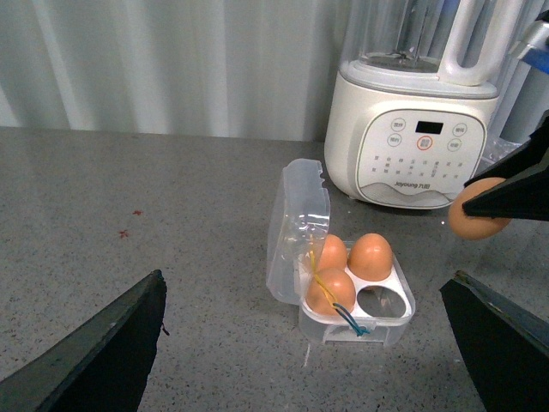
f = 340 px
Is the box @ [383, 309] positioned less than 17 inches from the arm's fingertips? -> yes
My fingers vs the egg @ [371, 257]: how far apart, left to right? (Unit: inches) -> right 3.1 inches
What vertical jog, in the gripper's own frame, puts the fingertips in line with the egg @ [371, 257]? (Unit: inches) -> down 4.8 inches
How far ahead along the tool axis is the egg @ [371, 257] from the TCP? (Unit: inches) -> 6.7 inches
